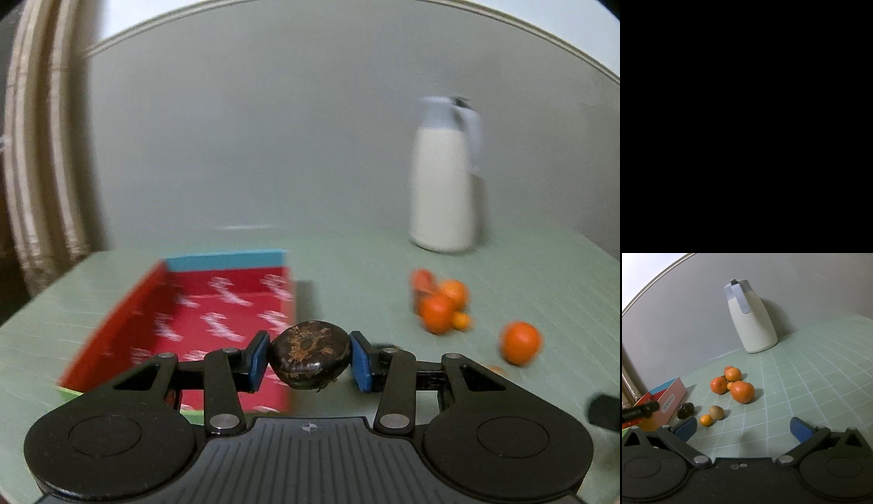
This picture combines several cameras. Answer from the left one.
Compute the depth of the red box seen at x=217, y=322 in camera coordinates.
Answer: 308mm.
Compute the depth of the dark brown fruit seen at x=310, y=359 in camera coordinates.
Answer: 112mm.
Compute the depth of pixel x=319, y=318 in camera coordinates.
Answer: 314mm.
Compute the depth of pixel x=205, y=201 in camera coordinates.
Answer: 575mm.
